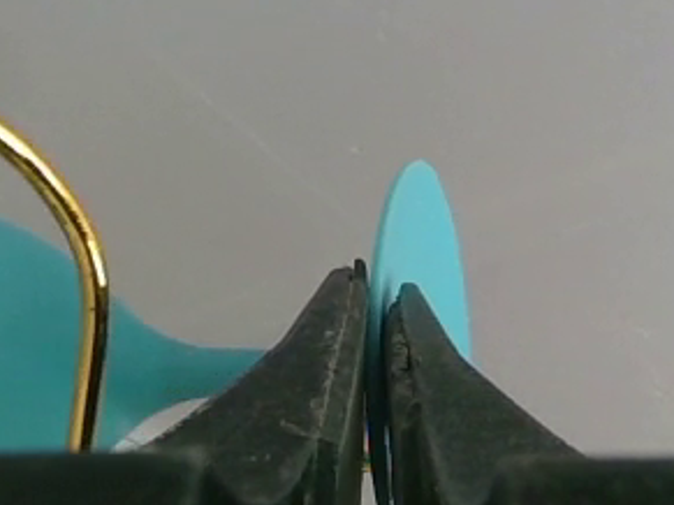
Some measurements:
pixel (526, 75) depth from viewpoint	11.5 inches
distant one of pixel (524, 15), pixel (119, 156)	Pixel (119, 156)
spatial distance pixel (524, 15) to pixel (411, 325)	7.1 inches
pixel (411, 325) depth (from camera)	4.6 inches
Distance (pixel (591, 244), pixel (607, 334))	3.1 inches
pixel (207, 100) depth from viewpoint	12.5 inches
